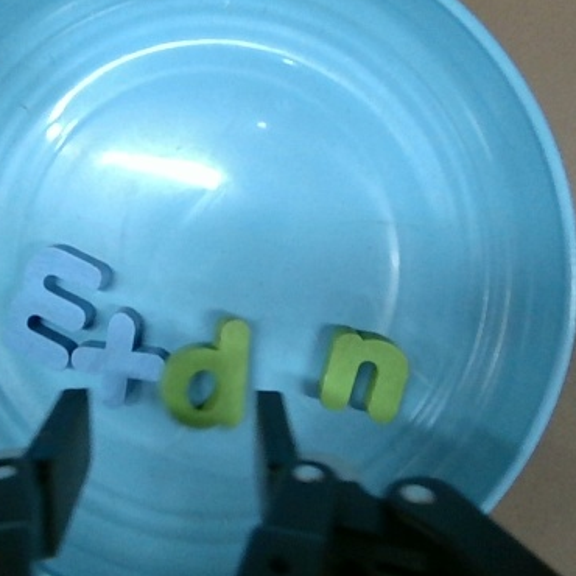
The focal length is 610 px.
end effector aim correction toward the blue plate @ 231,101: Right: 1.8 cm; up: 9.5 cm
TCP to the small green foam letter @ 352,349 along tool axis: 1.4 cm
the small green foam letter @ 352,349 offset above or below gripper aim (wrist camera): Up: 2.2 cm
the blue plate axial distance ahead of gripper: 2.9 cm
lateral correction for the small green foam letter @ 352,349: Right
